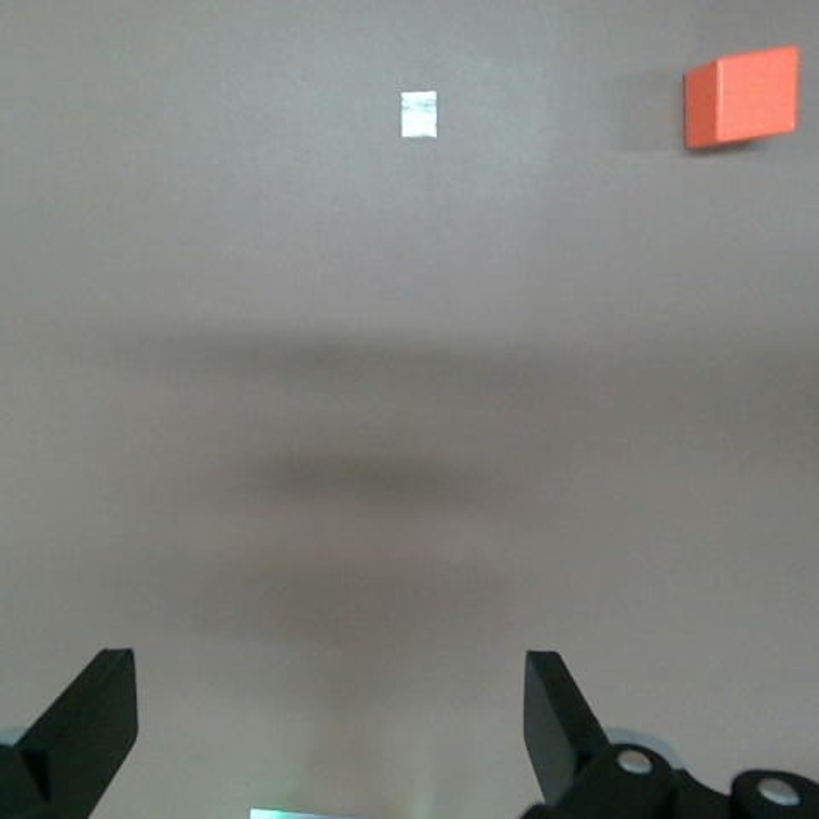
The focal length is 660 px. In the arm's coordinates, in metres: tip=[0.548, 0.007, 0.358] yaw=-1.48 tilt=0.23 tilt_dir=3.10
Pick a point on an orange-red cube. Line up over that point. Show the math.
Orange-red cube: pixel (741, 98)
Going straight down, the gripper lands at: (374, 349)
Error right in the image ≈ 0.235 m
Error up in the image ≈ 0.169 m
Image right, in the arm's axes = (cos(yaw), sin(yaw)) = (cos(-1.48), sin(-1.48)) = (0.091, -0.996)
Image up, in the arm's axes = (-sin(yaw), cos(yaw)) = (0.996, 0.091)
Move = error right * image right + error up * image up = 0.235 * (0.091, -0.996) + 0.169 * (0.996, 0.091) = (0.190, -0.219) m
Target = tip + move = (0.548, 0.007) + (0.190, -0.219) = (0.738, -0.212) m
Length of the move = sqrt(0.190^2 + (-0.219)^2) = 0.290 m
Lined up to begin with (within 0.02 m)? 0.290 >= 0.02, so no
